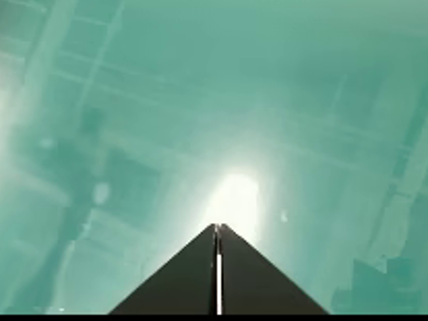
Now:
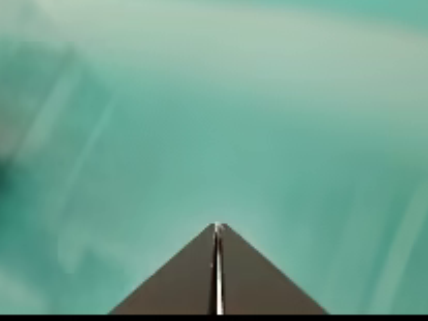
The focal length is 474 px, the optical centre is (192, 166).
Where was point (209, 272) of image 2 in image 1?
on the gripper
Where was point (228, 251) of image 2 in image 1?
on the gripper
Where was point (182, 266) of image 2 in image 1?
on the gripper
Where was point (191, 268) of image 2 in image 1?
on the gripper
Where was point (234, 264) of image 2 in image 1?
on the gripper
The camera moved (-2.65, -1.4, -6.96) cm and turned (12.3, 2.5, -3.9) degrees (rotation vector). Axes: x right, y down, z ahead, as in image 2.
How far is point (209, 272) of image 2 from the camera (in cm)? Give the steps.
Match in image 1: it moves with the camera, so can't triangulate
Depth by eye ≈ 12.7 cm
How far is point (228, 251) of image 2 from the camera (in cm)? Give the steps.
Match in image 1: it moves with the camera, so can't triangulate
Depth by eye ≈ 14.5 cm
